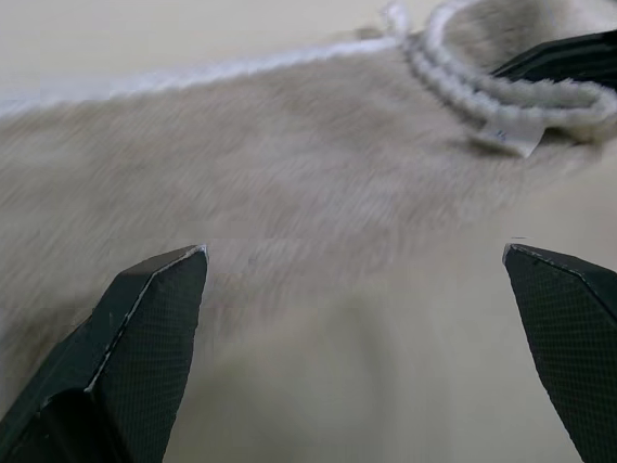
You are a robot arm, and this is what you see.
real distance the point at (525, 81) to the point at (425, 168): 8.2 cm
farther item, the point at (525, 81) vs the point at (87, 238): The point at (525, 81)
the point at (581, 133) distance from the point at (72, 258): 21.0 cm
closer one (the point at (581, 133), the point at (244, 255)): The point at (244, 255)
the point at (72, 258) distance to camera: 11.8 cm
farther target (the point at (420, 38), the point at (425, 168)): The point at (420, 38)
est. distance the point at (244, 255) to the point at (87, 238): 4.5 cm
